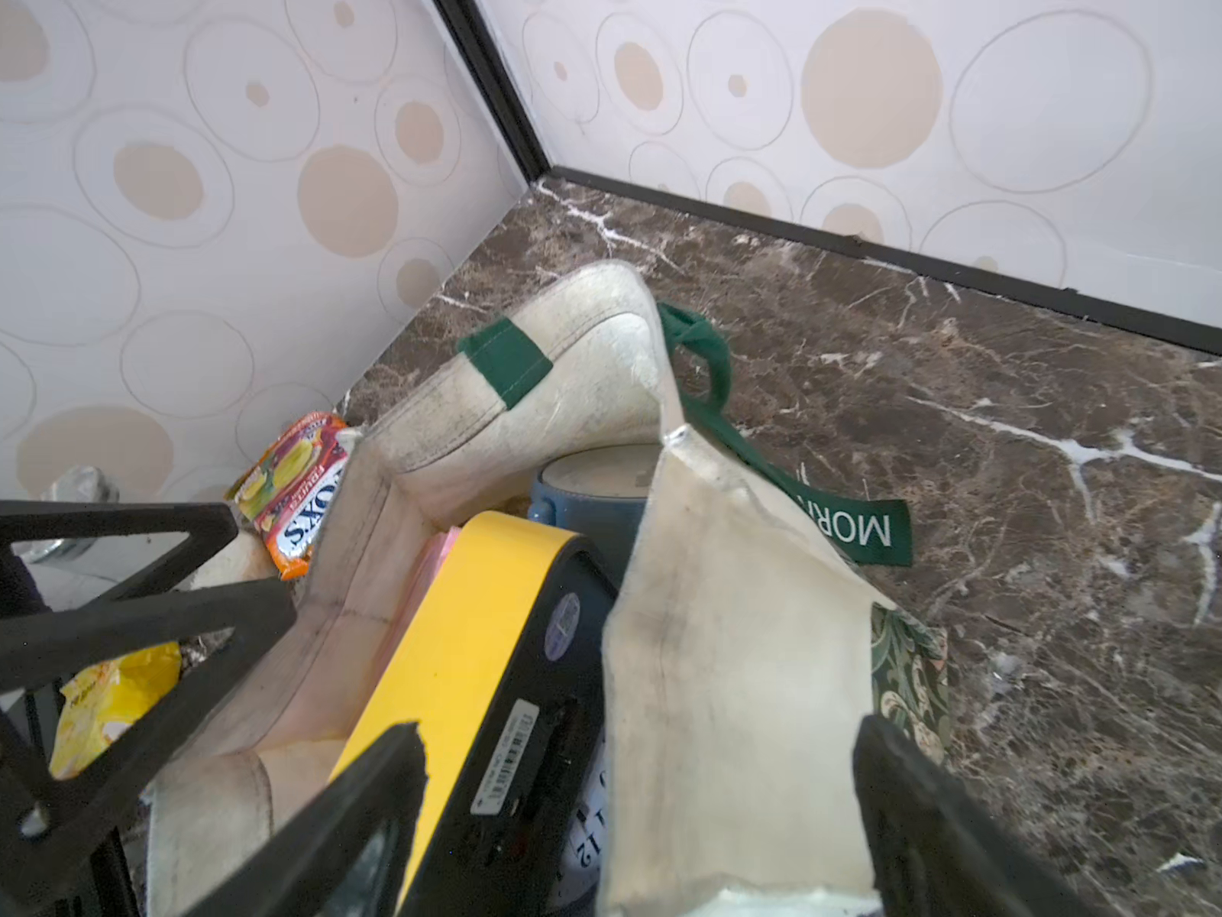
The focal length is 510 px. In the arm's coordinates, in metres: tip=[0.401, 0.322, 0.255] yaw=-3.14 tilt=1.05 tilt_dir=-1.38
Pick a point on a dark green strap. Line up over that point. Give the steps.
Dark green strap: at (509, 358)
Where the gripper would land: (766, 782)
Offset right in the image ≈ -0.077 m
Offset up in the image ≈ 0.149 m
Image right, in the arm's axes = (cos(yaw), sin(yaw)) = (cos(-3.14), sin(-3.14)) = (-1.000, -0.002)
Image up, in the arm's axes = (-sin(yaw), cos(yaw)) = (0.002, -1.000)
Move = offset right × image right + offset up × image up = -0.077 × (-1.000, -0.002) + 0.149 × (0.002, -1.000) = (0.077, -0.149) m
New position = tip + move = (0.401, 0.322) + (0.077, -0.149) = (0.478, 0.173) m
Length of the move = √(0.077² + (-0.149)²) = 0.168 m
Lined up already (within 0.02 m)? 0.168 ≥ 0.02, so no
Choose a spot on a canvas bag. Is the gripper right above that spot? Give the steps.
Canvas bag: at (478, 428)
Where the gripper would land: (766, 782)
Offset right in the image ≈ -0.094 m
Offset up in the image ≈ 0.123 m
Image right, in the arm's axes = (cos(yaw), sin(yaw)) = (cos(-3.14), sin(-3.14)) = (-1.000, -0.002)
Image up, in the arm's axes = (-sin(yaw), cos(yaw)) = (0.002, -1.000)
Move = offset right × image right + offset up × image up = -0.094 × (-1.000, -0.002) + 0.123 × (0.002, -1.000) = (0.094, -0.123) m
New position = tip + move = (0.401, 0.322) + (0.094, -0.123) = (0.495, 0.199) m
Length of the move = √(0.094² + (-0.123)²) = 0.155 m
Lined up (within 0.02 m)? 0.155 ≥ 0.02, so no
